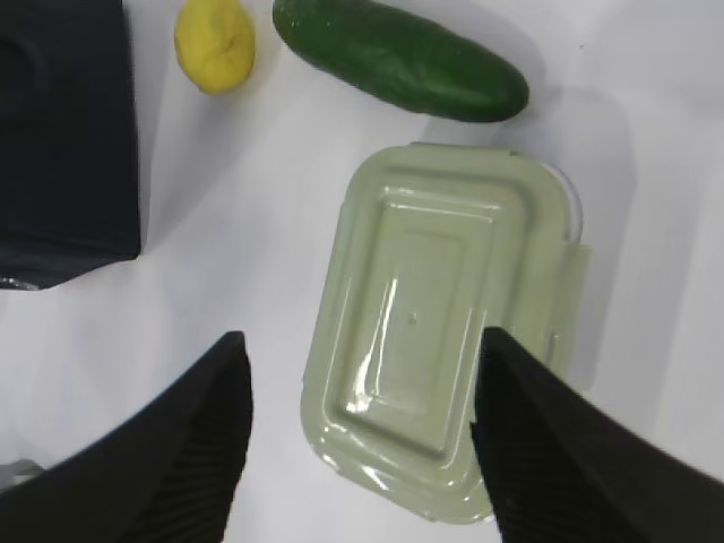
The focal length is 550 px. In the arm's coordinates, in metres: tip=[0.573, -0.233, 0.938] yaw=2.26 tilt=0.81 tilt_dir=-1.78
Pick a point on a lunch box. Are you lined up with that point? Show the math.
Lunch box: pixel (446, 328)
Going straight down, the gripper lands at: (544, 355)
Gap right in the image ≈ -0.022 m
Gap up in the image ≈ 0.011 m
Image right, in the arm's axes = (cos(yaw), sin(yaw)) = (cos(2.26), sin(2.26)) = (-0.636, 0.772)
Image up, in the arm's axes = (-sin(yaw), cos(yaw)) = (-0.772, -0.636)
Move = gap right × image right + gap up × image up = -0.022 × (-0.636, 0.772) + 0.011 × (-0.772, -0.636) = (0.005, -0.024) m
Goal = tip + move = (0.573, -0.233) + (0.005, -0.024) = (0.578, -0.257) m
Length of the move = √(0.005² + (-0.024)²) = 0.025 m
Lined up (within 0.02 m)? 0.025 ≥ 0.02, so no
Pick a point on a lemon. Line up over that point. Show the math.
Lemon: pixel (214, 42)
Going straight down, the gripper lands at: (544, 355)
Gap right in the image ≈ -0.181 m
Gap up in the image ≈ 0.193 m
Image right, in the arm's axes = (cos(yaw), sin(yaw)) = (cos(2.26), sin(2.26)) = (-0.636, 0.772)
Image up, in the arm's axes = (-sin(yaw), cos(yaw)) = (-0.772, -0.636)
Move = gap right × image right + gap up × image up = -0.181 × (-0.636, 0.772) + 0.193 × (-0.772, -0.636) = (-0.034, -0.262) m
Goal = tip + move = (0.573, -0.233) + (-0.034, -0.262) = (0.539, -0.495) m
Length of the move = √((-0.034)² + (-0.262)²) = 0.264 m
Lined up before the move (within 0.02 m)? 0.264 ≥ 0.02, so no
